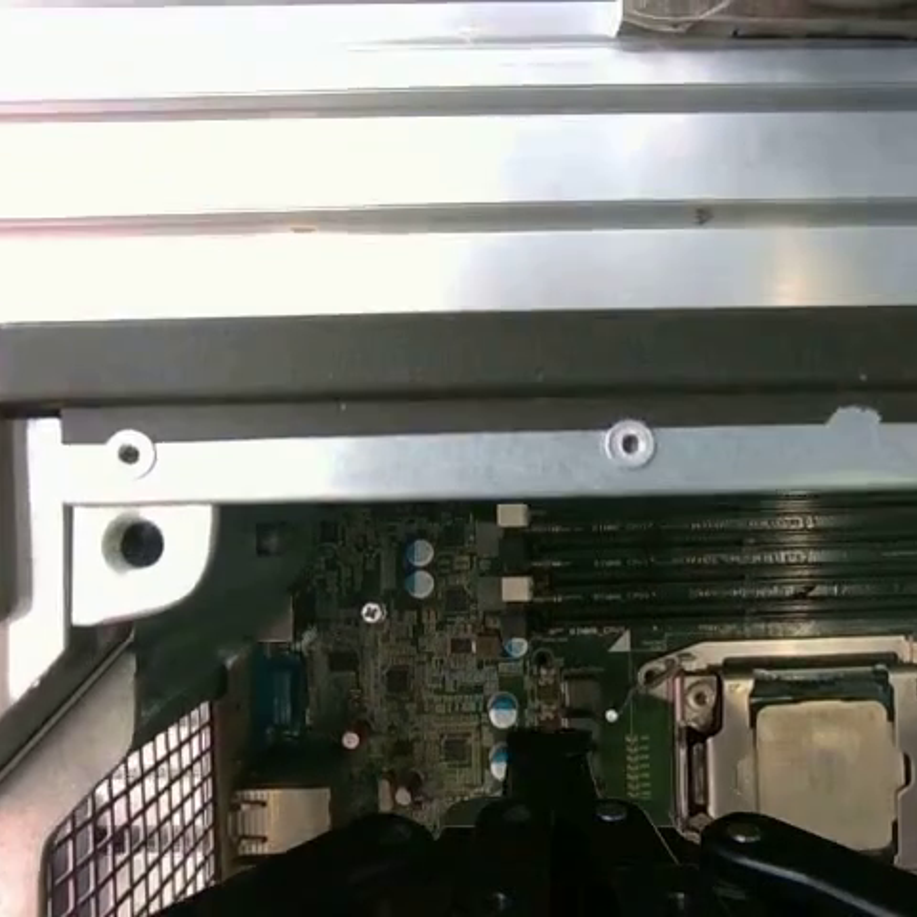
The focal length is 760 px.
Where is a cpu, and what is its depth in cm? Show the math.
Location: (820, 746)
Edges: (757, 774), (900, 774)
Apparent size = 900 − 757 = 143 px
Physical size ≈ 4.2 cm
Depth = focal length × physical size ÷ apparent size = 760 × 4.2 ÷ 143 = 22.3 cm
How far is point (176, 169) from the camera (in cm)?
25.0
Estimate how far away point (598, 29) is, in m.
0.255
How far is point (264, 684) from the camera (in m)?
0.212
